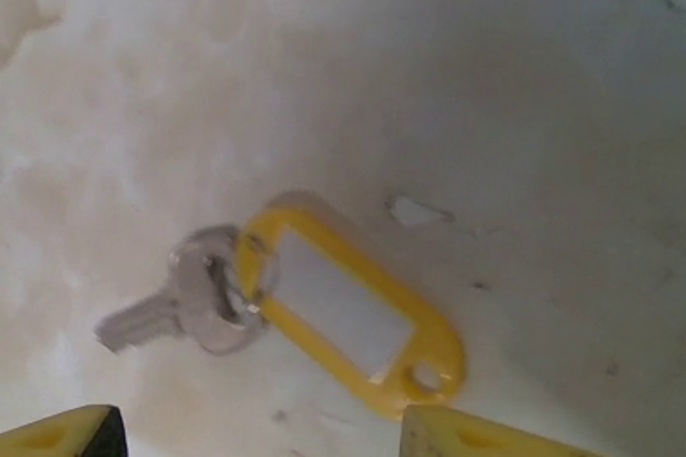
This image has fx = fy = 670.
<question>Would moving right or moving left take the gripper toward the small silver key at (173, 305)?</question>
<answer>left</answer>
<question>Does the yellow plastic tag at (346, 308) show up to the left of the hand in the frame? Return a boolean.</question>
<answer>False</answer>
